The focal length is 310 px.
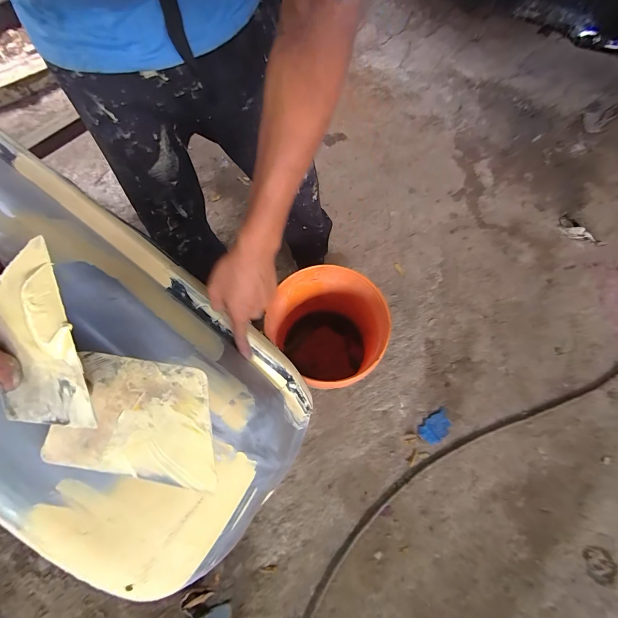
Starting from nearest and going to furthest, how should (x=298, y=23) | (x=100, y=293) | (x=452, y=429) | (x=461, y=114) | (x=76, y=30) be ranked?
(x=298, y=23), (x=100, y=293), (x=76, y=30), (x=452, y=429), (x=461, y=114)

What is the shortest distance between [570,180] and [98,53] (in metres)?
1.741

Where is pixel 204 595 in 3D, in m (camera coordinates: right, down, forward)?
(-0.285, 0.781, 0.834)

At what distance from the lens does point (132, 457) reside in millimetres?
247

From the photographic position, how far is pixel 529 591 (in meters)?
0.846

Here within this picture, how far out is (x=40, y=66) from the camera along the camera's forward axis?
4.713 feet

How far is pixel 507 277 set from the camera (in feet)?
3.868

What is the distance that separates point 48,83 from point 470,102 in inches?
78.35

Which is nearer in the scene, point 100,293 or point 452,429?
point 100,293

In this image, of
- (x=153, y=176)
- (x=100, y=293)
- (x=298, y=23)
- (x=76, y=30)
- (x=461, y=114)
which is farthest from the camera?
(x=461, y=114)

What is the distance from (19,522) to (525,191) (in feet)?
5.754

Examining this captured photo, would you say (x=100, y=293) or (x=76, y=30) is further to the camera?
(x=76, y=30)

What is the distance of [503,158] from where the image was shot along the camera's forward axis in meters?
1.374

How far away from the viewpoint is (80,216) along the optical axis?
1.421ft

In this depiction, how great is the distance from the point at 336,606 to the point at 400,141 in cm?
170.2

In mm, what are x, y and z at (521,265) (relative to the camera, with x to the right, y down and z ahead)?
(883, -181, 1270)

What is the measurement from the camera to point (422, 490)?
942 millimetres

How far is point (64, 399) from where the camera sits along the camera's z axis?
227mm

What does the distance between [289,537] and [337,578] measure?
162mm

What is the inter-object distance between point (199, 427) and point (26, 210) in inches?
13.85

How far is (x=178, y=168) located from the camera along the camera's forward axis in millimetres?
572

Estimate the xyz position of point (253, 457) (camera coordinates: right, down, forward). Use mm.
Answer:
(-66, 176, 362)

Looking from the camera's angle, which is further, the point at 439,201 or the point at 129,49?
the point at 439,201
